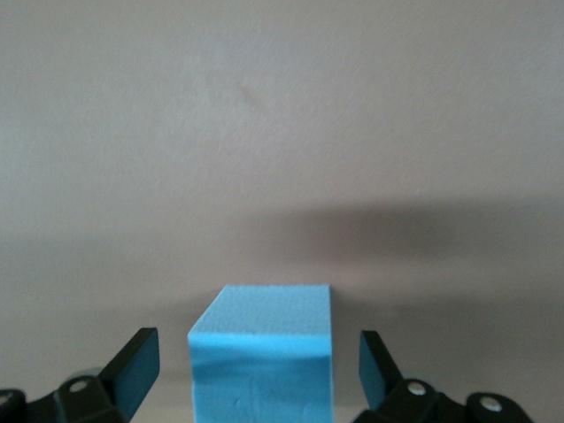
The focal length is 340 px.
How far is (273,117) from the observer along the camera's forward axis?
0.598 feet

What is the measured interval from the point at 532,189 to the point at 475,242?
0.126 ft

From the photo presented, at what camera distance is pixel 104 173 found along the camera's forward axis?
196 millimetres

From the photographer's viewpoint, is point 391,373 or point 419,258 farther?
point 419,258

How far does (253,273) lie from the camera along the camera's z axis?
194 millimetres

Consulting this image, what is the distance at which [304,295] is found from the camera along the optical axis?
0.178 meters

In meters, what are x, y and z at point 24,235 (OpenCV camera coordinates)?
(-0.156, 0.015, 0.206)

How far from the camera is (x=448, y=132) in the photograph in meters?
0.173

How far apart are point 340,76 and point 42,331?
233 millimetres

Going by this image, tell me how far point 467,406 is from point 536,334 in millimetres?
119

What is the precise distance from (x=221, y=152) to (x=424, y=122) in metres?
0.107

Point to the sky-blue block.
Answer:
(262, 354)

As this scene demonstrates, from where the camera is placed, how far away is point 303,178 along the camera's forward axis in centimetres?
18.5

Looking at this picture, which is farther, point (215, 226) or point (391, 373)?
point (215, 226)

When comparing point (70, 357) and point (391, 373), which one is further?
point (70, 357)

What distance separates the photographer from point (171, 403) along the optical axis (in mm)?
210

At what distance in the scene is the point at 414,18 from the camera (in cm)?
16.8

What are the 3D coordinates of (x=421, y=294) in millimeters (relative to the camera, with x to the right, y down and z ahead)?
(76, 45, 185)
